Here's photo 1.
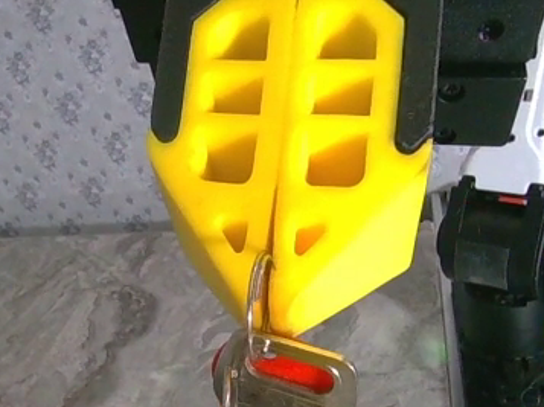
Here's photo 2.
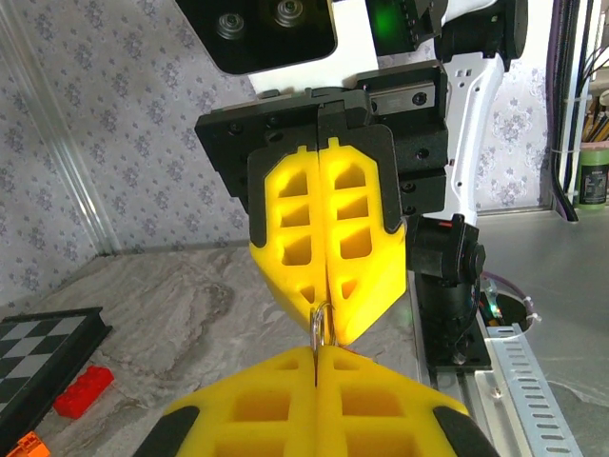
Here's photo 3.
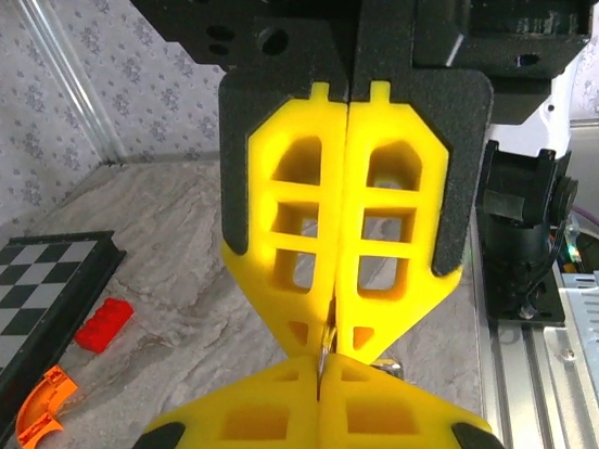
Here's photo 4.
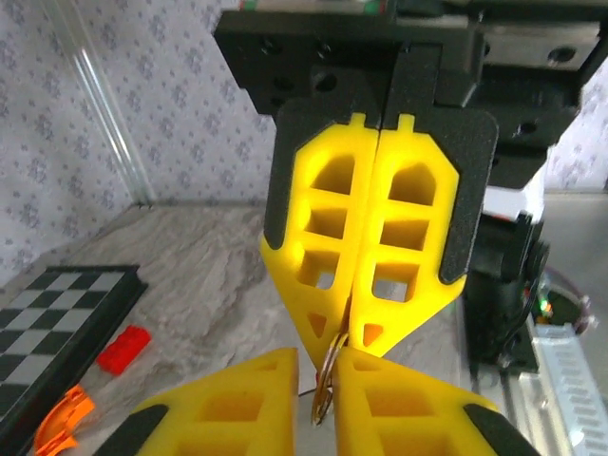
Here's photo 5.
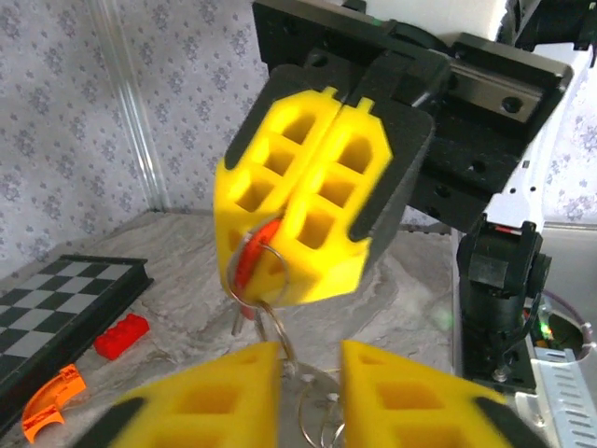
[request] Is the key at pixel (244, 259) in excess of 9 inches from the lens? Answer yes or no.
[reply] no
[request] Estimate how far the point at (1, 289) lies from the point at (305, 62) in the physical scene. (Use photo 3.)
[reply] approximately 24.5 inches
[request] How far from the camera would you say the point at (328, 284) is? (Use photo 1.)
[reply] approximately 4.0 inches
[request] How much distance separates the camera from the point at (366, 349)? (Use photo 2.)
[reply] approximately 18.6 inches
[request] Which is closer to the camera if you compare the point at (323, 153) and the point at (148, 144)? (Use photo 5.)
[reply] the point at (323, 153)
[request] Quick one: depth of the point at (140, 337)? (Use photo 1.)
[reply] approximately 22.9 inches
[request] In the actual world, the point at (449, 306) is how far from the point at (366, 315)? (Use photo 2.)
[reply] approximately 15.0 inches
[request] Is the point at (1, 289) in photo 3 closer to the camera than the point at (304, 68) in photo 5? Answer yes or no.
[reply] no
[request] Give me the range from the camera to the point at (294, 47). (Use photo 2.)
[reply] approximately 4.6 inches
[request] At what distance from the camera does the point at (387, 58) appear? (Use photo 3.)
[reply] approximately 3.1 inches
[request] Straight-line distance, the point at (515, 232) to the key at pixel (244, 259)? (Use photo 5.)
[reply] approximately 14.2 inches
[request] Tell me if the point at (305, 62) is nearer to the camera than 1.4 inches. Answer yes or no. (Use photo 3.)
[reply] no
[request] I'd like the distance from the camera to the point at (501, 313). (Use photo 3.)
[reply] approximately 16.3 inches
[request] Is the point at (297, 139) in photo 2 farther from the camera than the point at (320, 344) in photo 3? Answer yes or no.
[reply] yes
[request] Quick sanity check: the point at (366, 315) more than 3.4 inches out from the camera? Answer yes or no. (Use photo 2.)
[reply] yes
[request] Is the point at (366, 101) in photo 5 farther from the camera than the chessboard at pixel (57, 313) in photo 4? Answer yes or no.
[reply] no
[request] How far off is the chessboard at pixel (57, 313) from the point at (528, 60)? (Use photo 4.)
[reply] approximately 24.4 inches
